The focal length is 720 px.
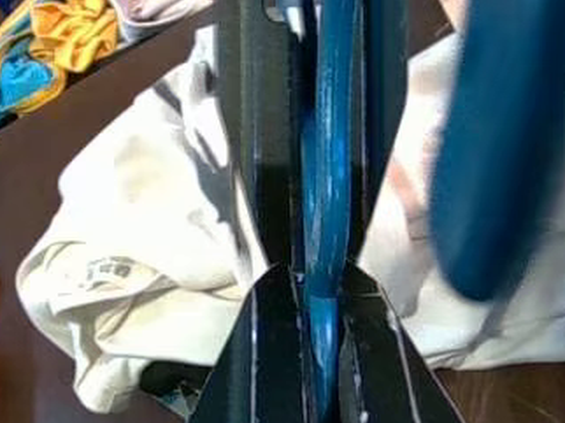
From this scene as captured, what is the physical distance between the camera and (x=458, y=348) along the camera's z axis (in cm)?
32.2

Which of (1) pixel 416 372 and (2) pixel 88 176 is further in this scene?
(2) pixel 88 176

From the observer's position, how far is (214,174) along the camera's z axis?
0.339 metres

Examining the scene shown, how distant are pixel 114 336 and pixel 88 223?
0.057 meters

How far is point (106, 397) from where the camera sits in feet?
1.198

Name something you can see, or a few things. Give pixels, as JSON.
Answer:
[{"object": "hanger", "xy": [337, 102]}]

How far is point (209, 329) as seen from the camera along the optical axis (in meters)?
0.328

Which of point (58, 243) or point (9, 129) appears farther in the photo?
point (9, 129)

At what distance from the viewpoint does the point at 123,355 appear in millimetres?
349

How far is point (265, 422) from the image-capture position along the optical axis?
0.238 ft

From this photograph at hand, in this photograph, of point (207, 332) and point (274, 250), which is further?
point (207, 332)

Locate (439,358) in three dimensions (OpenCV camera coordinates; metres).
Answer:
(0.071, 0.067, 0.328)

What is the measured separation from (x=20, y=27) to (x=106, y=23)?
13.3 cm

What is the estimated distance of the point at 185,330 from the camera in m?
0.332

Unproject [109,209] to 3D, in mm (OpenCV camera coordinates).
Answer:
(-86, -1, 352)

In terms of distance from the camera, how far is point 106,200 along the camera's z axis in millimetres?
355

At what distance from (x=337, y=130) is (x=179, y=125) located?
0.930ft

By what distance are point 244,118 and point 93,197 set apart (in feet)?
0.821
